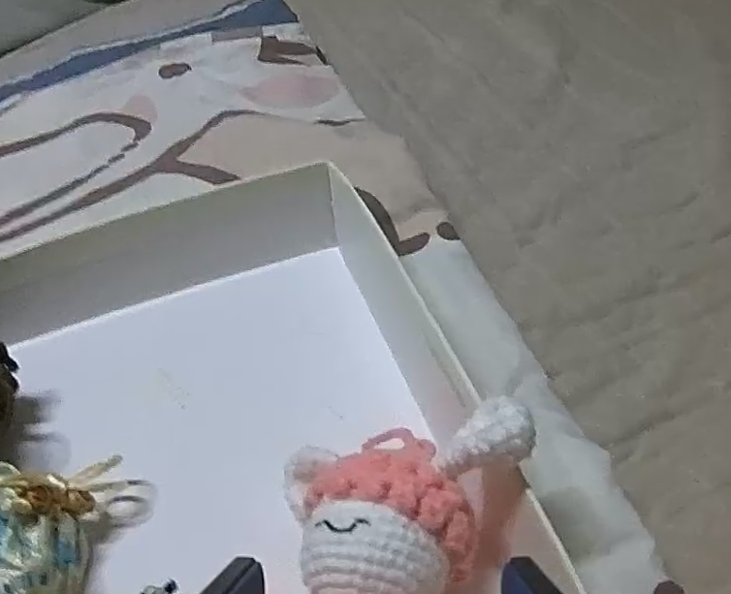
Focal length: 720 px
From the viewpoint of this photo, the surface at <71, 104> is 48.7 cm away.
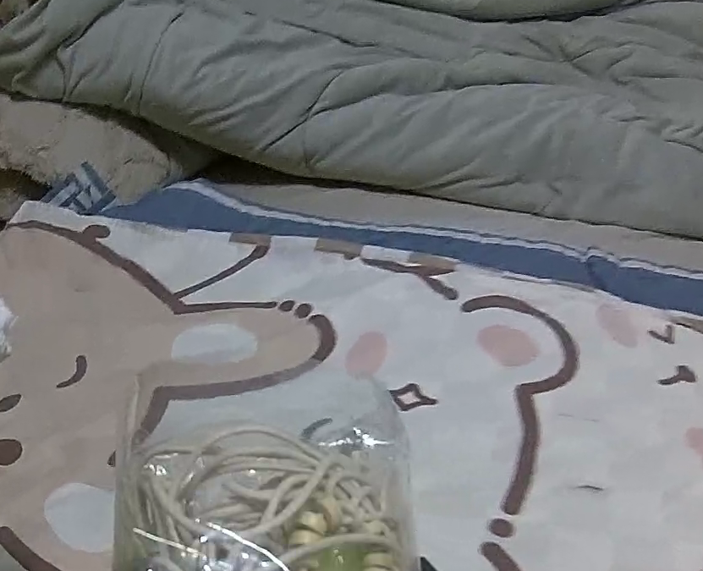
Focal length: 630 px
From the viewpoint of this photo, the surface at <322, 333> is 46.6 cm away.
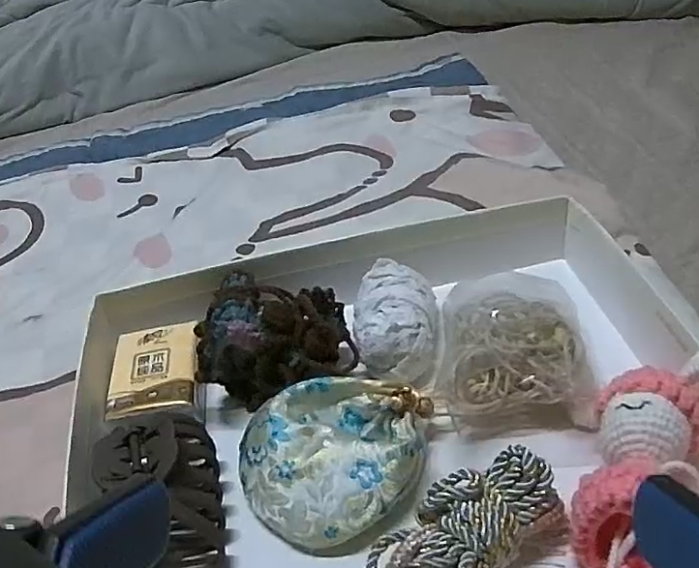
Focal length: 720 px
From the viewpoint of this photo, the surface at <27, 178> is 62.3 cm away.
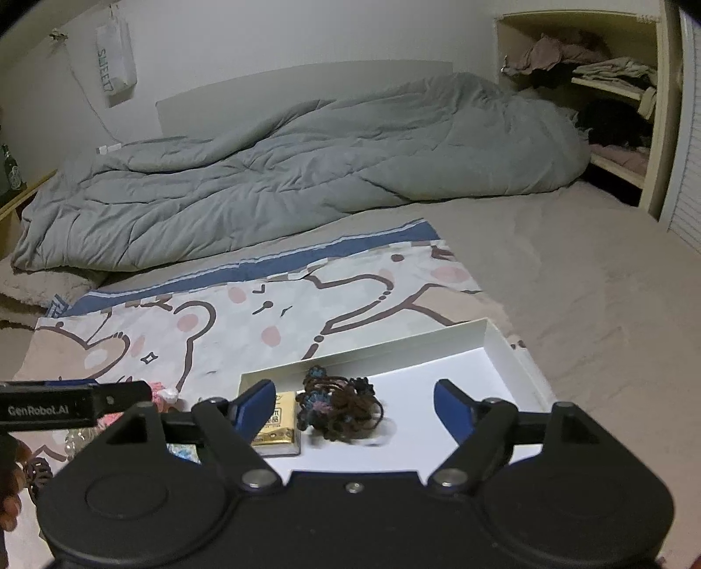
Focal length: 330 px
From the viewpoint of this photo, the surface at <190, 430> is 8.0 cm away.
